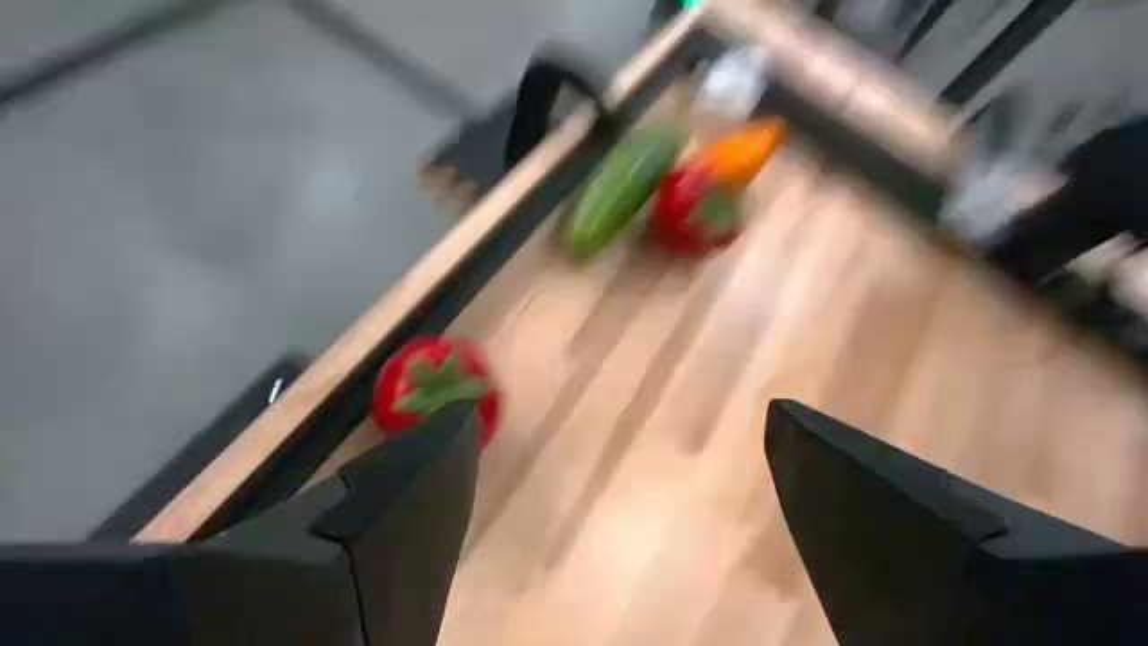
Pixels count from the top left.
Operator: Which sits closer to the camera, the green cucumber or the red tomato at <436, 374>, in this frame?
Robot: The red tomato
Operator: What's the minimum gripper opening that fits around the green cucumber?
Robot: Roughly 4.1cm
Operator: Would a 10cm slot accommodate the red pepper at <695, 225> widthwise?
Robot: Yes
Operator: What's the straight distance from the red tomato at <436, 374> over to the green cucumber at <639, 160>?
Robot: Roughly 23.5cm
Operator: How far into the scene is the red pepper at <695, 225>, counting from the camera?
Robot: Roughly 40.5cm
